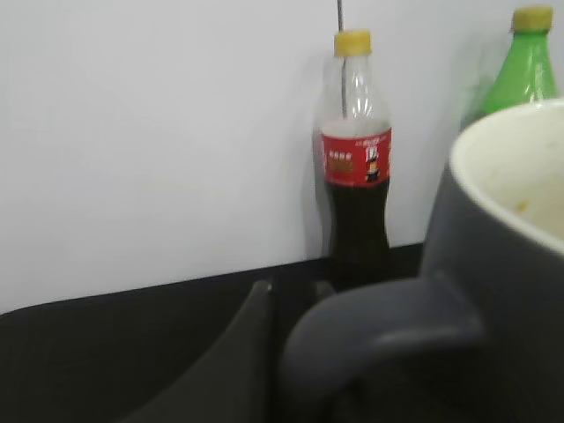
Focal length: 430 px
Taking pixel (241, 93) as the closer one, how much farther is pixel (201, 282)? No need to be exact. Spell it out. Six centimetres.
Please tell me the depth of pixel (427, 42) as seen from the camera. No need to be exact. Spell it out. Thirty-nine centimetres.
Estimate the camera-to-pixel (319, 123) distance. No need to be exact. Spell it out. Thirty-eight centimetres.
